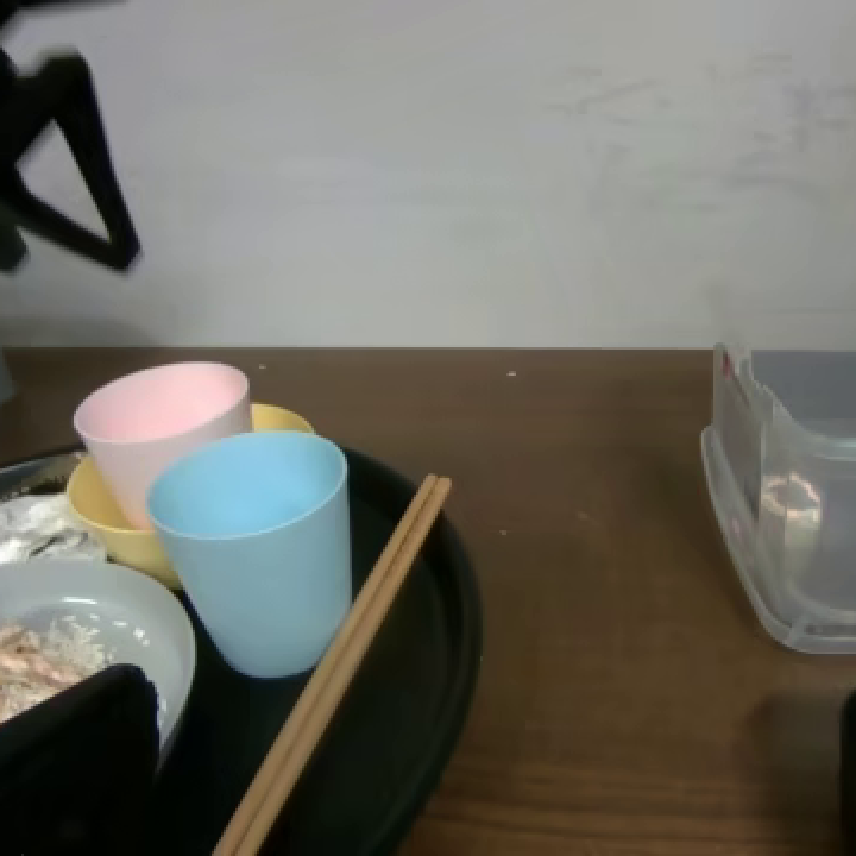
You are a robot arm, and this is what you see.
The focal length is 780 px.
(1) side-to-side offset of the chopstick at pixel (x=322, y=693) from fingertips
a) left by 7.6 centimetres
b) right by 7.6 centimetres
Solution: a
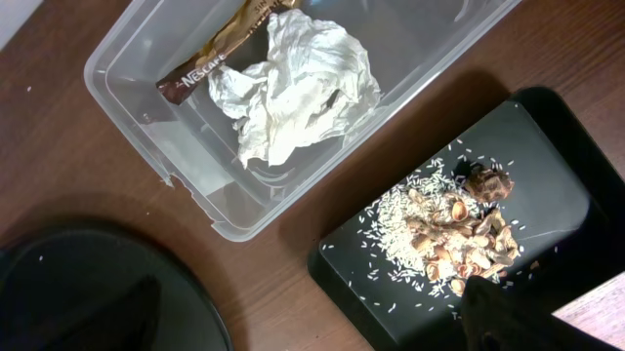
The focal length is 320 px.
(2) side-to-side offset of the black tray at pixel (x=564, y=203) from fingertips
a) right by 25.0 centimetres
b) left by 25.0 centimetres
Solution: a
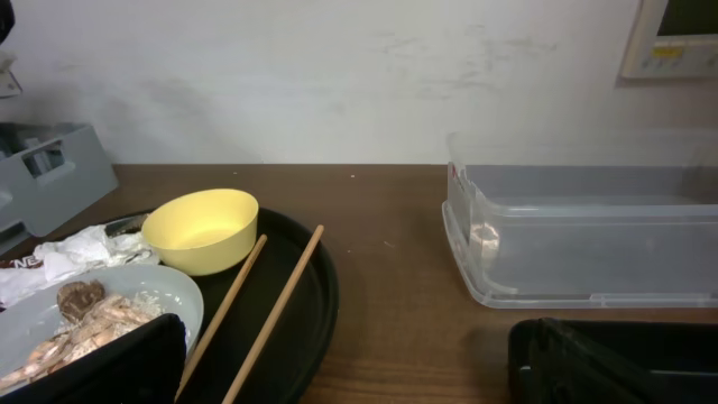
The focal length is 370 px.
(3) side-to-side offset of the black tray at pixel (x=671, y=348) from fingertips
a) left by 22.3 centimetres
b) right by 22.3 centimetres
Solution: b
